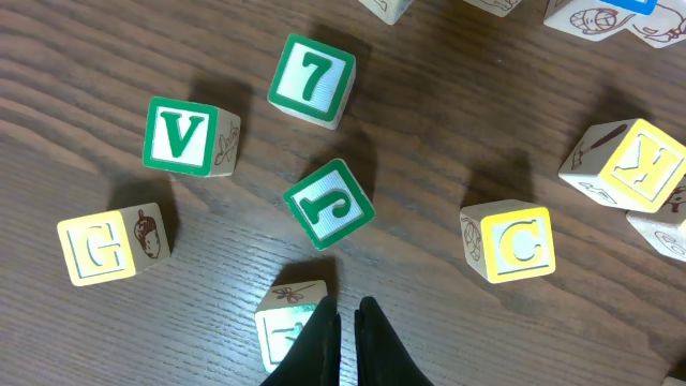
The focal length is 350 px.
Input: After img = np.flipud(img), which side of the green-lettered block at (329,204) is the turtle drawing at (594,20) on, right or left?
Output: right
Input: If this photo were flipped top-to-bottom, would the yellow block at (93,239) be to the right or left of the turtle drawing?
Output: left
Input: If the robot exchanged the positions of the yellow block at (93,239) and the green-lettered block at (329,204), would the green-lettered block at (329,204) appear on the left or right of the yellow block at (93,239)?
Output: left
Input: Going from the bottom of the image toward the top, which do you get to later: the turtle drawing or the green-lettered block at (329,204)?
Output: the turtle drawing
